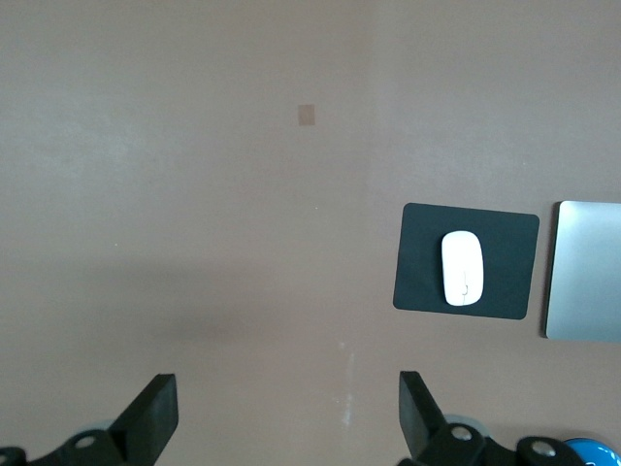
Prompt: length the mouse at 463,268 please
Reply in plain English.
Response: Measured end to end, the mouse at 463,268 is approximately 11.0 centimeters.

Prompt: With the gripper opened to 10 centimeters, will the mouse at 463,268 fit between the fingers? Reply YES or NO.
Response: YES

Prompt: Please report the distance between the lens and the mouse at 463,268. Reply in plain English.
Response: From the lens, the mouse at 463,268 is about 54.4 centimeters away.

